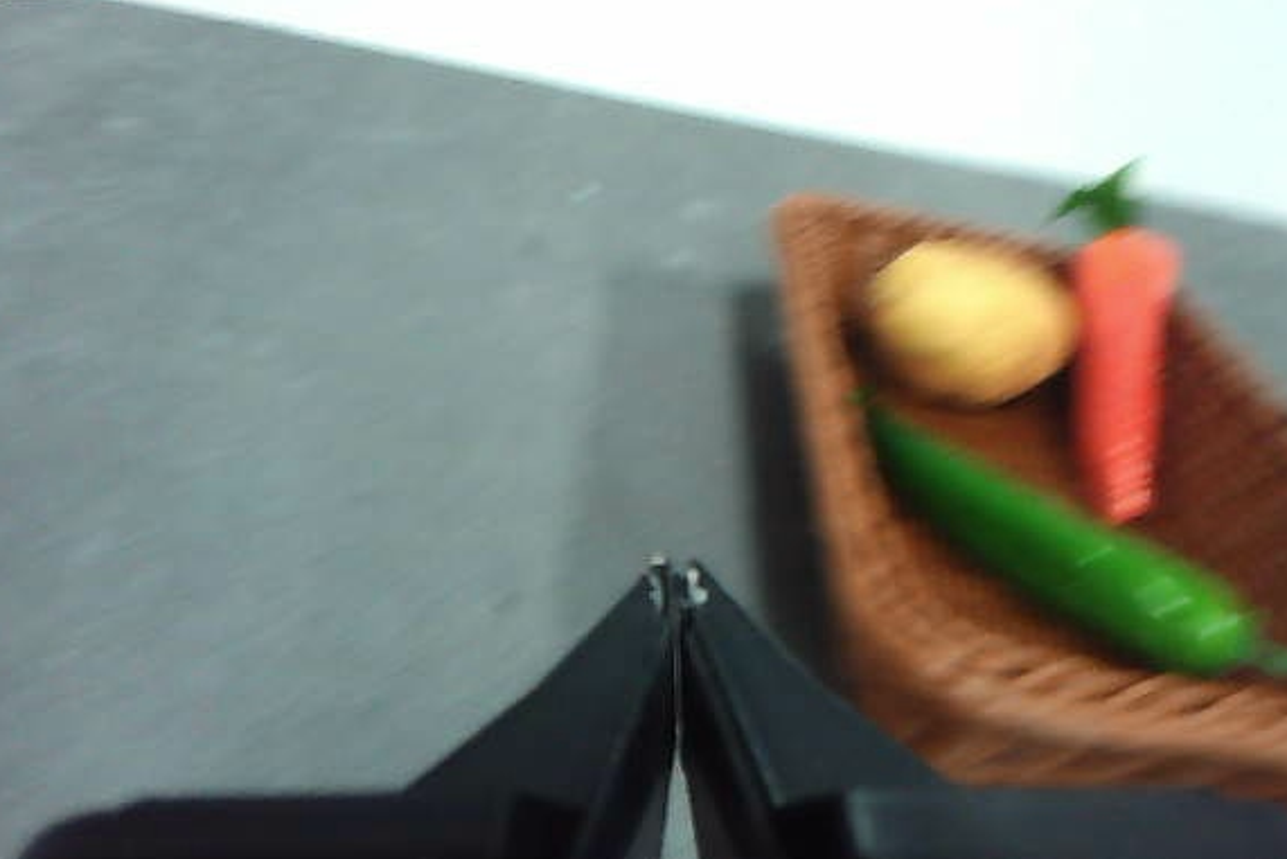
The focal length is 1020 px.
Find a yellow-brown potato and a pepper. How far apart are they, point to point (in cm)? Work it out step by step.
Yellow-brown potato: at (974, 321), depth ~ 39.6 cm
Pepper: at (1060, 548), depth ~ 31.7 cm
Gap across the image ~ 7.6 cm
Depth gap = 39.6 - 31.7 = 7.9 cm
Total distance = sqrt(gap across the image**2 + depth gap**2) = sqrt(7.6**2 + 7.9**2) = 11.0 cm
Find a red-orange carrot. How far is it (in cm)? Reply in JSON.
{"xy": [1123, 366], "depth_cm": 41.2}
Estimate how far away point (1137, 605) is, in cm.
30.4
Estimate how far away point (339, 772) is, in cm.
23.8
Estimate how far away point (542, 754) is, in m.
0.084
